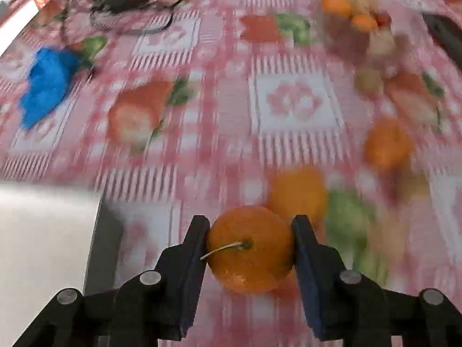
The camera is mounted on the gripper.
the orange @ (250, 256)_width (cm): 3.1
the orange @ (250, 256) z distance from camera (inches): 3.5
